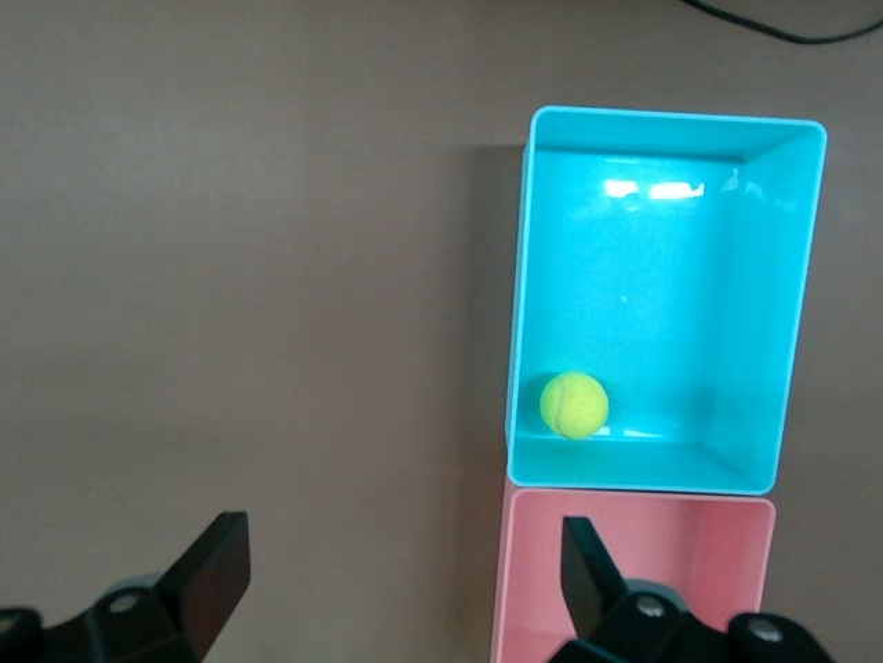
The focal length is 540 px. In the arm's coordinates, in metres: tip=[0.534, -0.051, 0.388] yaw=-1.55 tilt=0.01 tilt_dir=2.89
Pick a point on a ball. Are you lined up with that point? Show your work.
Ball: at (574, 404)
Going straight down, the gripper lands at: (431, 344)
Error right in the image ≈ 0.135 m
Error up in the image ≈ -0.051 m
Image right, in the arm's axes = (cos(yaw), sin(yaw)) = (cos(-1.55), sin(-1.55)) = (0.021, -1.000)
Image up, in the arm's axes = (-sin(yaw), cos(yaw)) = (1.000, 0.021)
Move = error right × image right + error up × image up = 0.135 × (0.021, -1.000) + (-0.051) × (1.000, 0.021) = (-0.048, -0.136) m
New position = tip + move = (0.534, -0.051) + (-0.048, -0.136) = (0.486, -0.187) m
Length of the move = √((-0.048)² + (-0.136)²) = 0.144 m
Lined up (within 0.02 m)? 0.144 ≥ 0.02, so no
